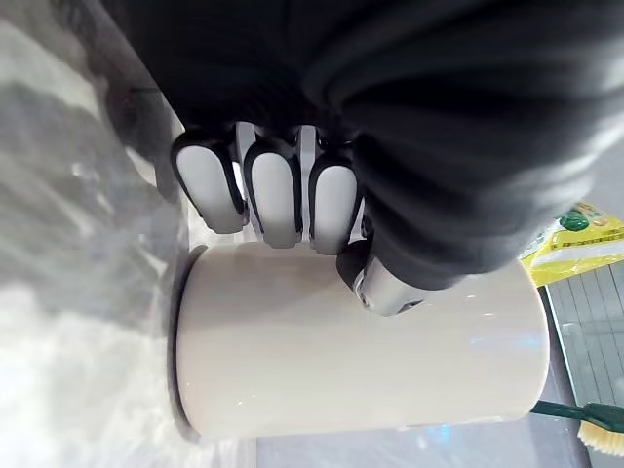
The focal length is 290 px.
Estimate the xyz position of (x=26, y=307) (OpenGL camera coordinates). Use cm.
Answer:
(-5.1, -1.0, -5.0)

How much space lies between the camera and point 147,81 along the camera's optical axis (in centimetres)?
9.1

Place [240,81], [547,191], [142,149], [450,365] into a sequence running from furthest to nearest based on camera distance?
1. [450,365]
2. [142,149]
3. [240,81]
4. [547,191]

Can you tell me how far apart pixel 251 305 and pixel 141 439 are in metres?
0.05

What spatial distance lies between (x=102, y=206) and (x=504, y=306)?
0.449 feet

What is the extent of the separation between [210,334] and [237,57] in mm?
85

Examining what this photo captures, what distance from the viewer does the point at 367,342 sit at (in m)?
0.11

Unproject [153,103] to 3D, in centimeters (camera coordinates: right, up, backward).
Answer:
(-5.5, 4.7, -9.4)

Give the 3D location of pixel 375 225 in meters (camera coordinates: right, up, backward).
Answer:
(0.013, 0.005, -0.070)

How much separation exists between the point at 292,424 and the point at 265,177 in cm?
9.5

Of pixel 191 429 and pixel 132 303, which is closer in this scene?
pixel 132 303

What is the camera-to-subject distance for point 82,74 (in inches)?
2.45

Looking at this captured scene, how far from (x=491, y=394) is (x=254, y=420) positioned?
0.301ft

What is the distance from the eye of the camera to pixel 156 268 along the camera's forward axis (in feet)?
0.31

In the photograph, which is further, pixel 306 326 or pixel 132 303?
pixel 306 326

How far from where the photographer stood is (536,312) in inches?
4.56

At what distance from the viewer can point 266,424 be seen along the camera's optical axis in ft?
0.37

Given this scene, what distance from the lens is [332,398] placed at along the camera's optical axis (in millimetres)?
110

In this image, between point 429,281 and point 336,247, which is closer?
point 429,281

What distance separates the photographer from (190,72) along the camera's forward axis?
65mm

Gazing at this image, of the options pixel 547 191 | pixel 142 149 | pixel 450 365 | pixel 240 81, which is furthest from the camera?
pixel 450 365

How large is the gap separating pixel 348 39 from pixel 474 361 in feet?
0.38

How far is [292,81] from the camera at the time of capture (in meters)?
0.07
